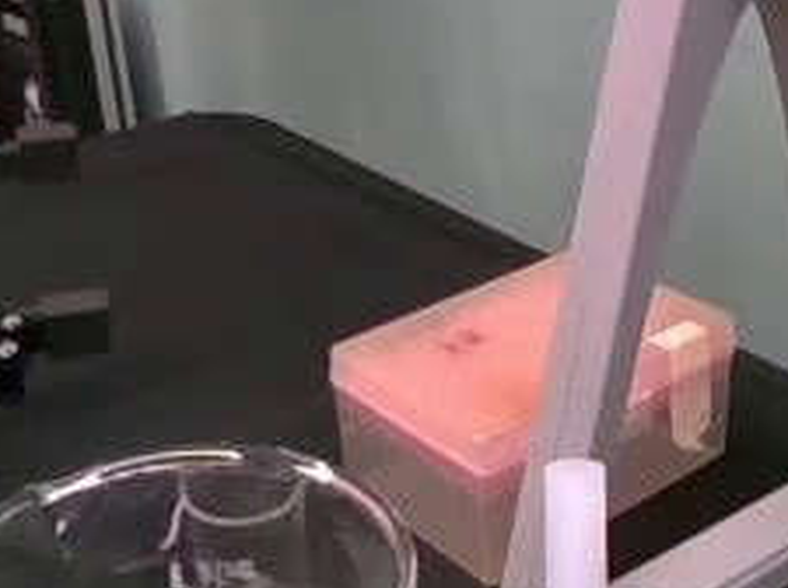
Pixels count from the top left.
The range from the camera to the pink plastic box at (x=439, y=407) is 0.434 metres.
